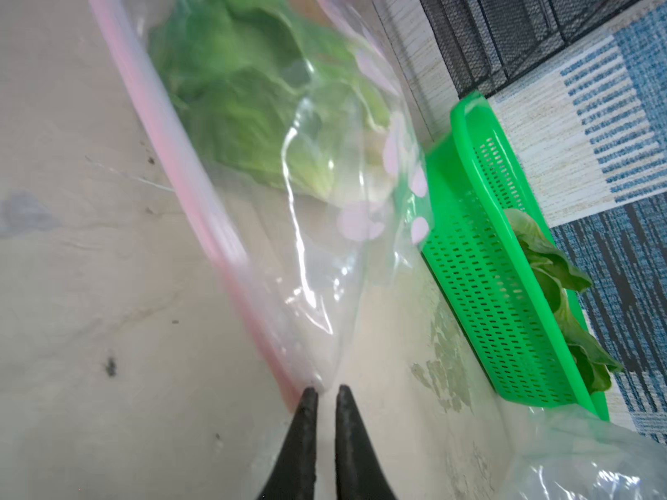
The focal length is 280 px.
camera depth of the spot at (x=423, y=323) (cm): 30
camera-to-spot at (x=342, y=363) distance (cm): 20
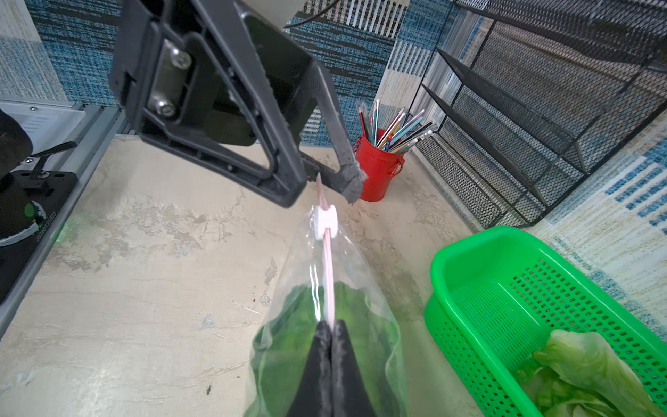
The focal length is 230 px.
camera depth of the spot at (x=238, y=333) (cm): 28
camera-to-spot at (x=210, y=287) distance (cm): 30
